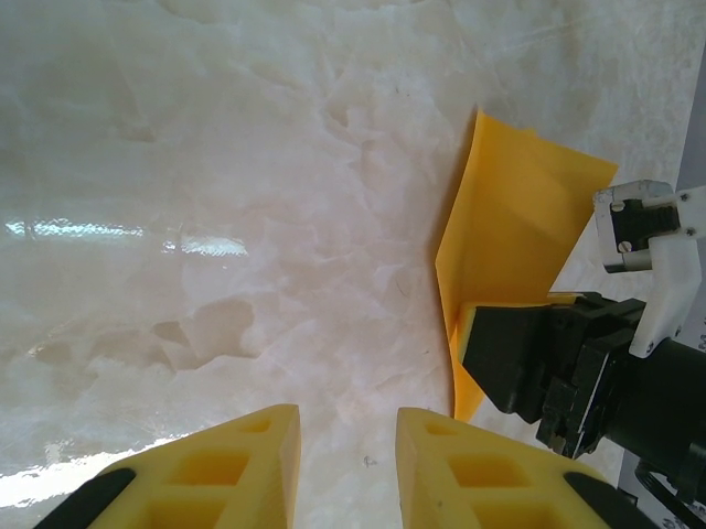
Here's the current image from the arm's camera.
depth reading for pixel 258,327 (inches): 7
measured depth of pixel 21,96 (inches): 5
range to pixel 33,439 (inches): 5
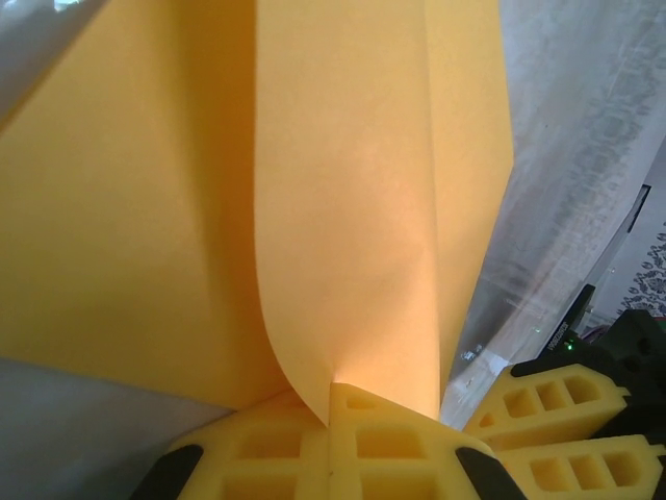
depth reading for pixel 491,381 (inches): 10
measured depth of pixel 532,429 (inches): 5
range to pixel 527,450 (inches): 5
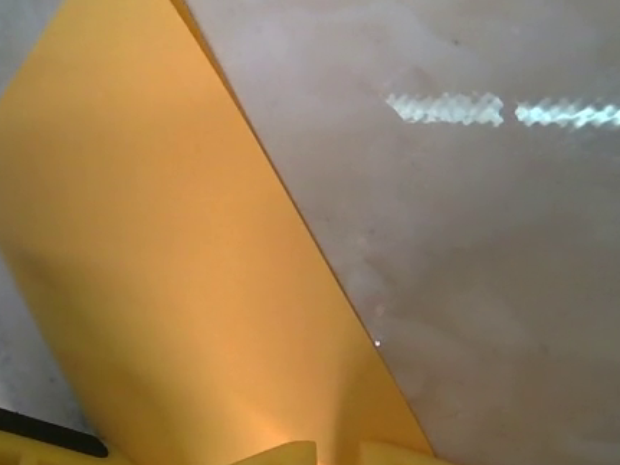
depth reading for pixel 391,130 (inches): 3
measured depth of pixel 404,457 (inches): 3
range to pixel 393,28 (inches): 3
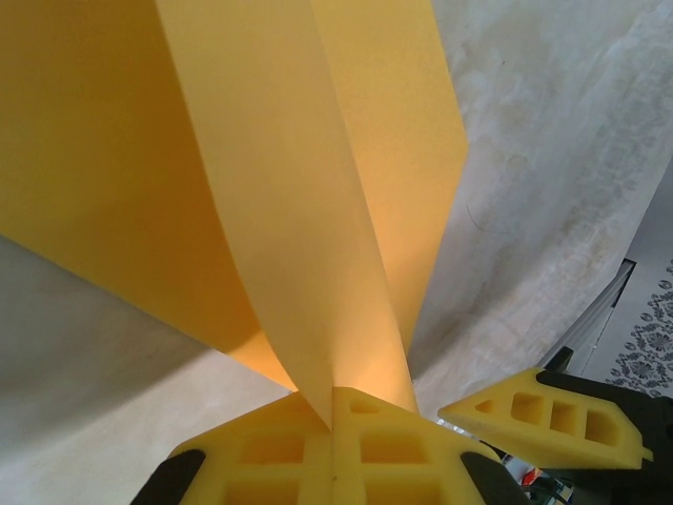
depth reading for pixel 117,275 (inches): 3
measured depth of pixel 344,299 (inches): 3
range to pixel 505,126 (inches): 6
